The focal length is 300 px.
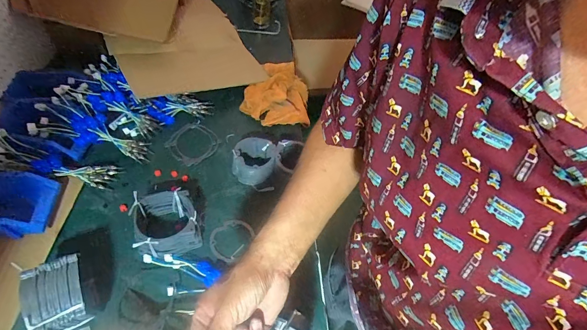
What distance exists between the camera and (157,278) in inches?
23.63

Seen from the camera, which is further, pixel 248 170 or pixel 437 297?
pixel 248 170

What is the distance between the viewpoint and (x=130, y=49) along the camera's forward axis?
0.843 m

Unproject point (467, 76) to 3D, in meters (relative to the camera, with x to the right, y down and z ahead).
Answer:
(0.103, -0.052, 0.176)

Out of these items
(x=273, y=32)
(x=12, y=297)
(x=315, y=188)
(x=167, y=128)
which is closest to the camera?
(x=315, y=188)

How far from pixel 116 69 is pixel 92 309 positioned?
0.649 meters

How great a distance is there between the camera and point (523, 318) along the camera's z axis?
0.194 m

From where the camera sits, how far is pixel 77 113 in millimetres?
716

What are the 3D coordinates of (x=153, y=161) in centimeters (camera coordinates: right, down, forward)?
(-35.5, -0.9, 75.4)

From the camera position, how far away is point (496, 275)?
18.3 centimetres

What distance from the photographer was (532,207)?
158mm

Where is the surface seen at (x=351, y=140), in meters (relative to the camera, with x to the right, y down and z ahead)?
(0.074, -0.031, 0.379)

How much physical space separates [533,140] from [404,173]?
0.306 ft

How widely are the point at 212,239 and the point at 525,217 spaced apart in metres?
0.615

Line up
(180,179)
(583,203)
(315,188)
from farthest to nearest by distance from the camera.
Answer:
1. (180,179)
2. (315,188)
3. (583,203)

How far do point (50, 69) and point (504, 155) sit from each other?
97.4 centimetres

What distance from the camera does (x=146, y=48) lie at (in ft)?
2.875

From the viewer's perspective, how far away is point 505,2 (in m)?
0.157

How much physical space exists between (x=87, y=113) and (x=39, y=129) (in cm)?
10.9

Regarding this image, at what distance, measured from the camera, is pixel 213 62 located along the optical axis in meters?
1.082

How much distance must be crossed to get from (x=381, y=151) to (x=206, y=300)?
25.2cm

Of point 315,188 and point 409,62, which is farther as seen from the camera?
point 315,188

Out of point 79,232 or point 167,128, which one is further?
point 167,128
